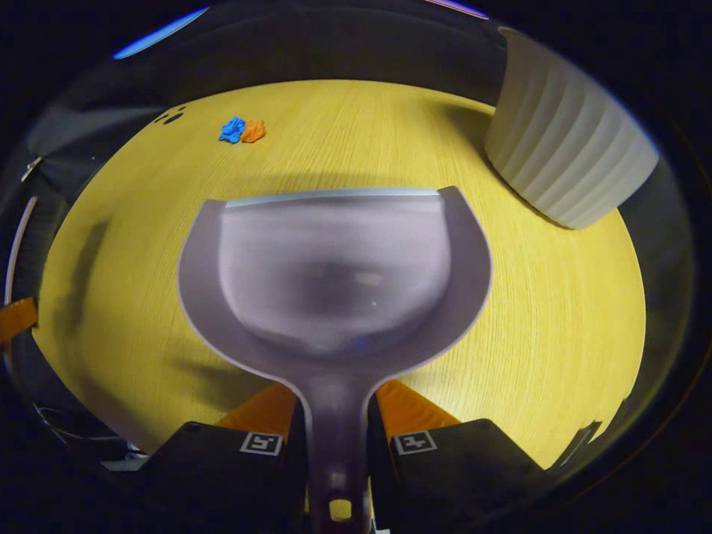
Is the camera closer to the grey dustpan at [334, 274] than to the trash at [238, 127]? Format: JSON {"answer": true}
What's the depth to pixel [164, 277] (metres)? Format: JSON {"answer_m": 0.159}
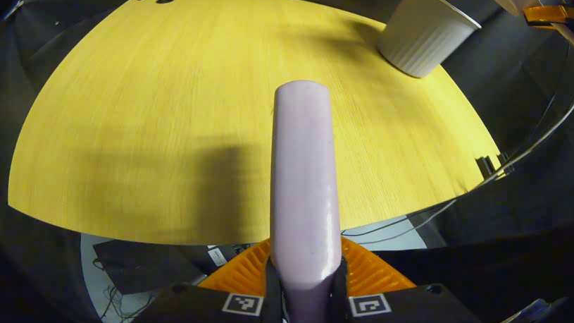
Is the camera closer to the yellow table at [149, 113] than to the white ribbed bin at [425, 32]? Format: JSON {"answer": true}
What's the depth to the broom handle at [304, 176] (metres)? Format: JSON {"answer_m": 0.120}
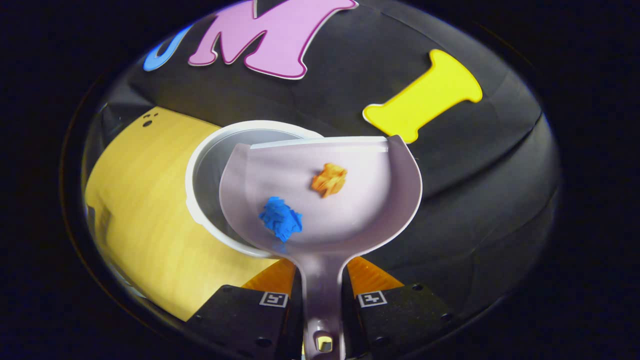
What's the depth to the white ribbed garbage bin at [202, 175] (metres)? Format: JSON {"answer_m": 0.179}
